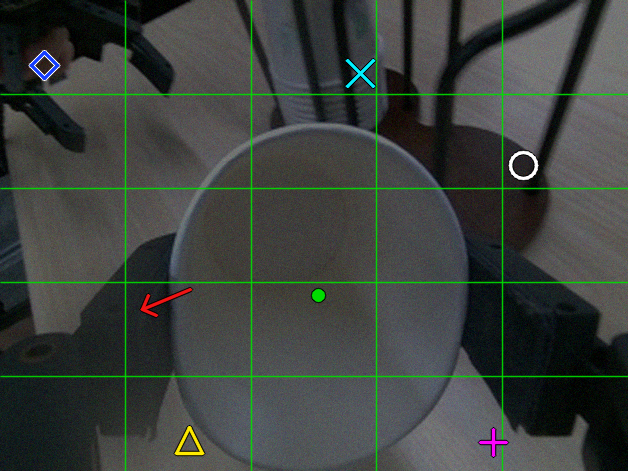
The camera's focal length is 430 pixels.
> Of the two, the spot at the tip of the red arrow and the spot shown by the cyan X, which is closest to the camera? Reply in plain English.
The spot at the tip of the red arrow is nearer the lens.
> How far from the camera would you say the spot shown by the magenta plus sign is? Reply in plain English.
Somewhere near 17.4 centimetres.
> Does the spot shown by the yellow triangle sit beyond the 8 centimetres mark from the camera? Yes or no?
Yes.
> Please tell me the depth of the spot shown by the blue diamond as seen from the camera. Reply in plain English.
Depth: 28.1 centimetres.
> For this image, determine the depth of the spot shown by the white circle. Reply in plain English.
The camera is 24.4 centimetres from the spot shown by the white circle.
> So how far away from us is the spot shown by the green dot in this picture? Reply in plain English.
That's 14.8 centimetres.
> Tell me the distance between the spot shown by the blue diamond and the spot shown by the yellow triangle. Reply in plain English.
26.5 centimetres or so.
